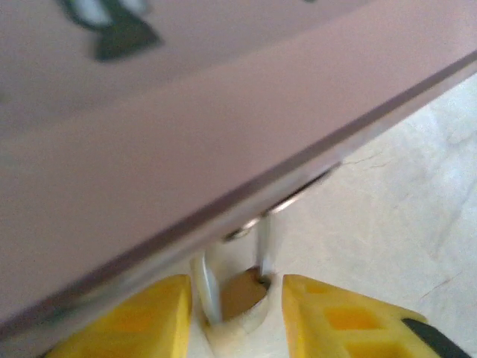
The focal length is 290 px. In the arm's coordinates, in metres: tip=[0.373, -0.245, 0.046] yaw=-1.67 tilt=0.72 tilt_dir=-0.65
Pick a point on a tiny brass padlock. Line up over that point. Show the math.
Tiny brass padlock: pixel (240, 297)
Where the gripper would land: (213, 279)
Offset right in the picture ≈ 0.010 m
Offset up in the picture ≈ -0.007 m
Picture right, in the arm's axes = (cos(yaw), sin(yaw)) = (cos(-1.67), sin(-1.67)) = (-0.099, -0.995)
Picture up, in the arm's axes = (-sin(yaw), cos(yaw)) = (0.995, -0.099)
Move = offset right × picture right + offset up × picture up = 0.010 × (-0.099, -0.995) + (-0.007) × (0.995, -0.099) = (-0.008, -0.009) m
Goal = tip + move = (0.373, -0.245) + (-0.008, -0.009) = (0.365, -0.254) m
Length of the move = √((-0.008)² + (-0.009)²) = 0.012 m
Already lined up (within 0.02 m)? 0.012 < 0.02, so yes
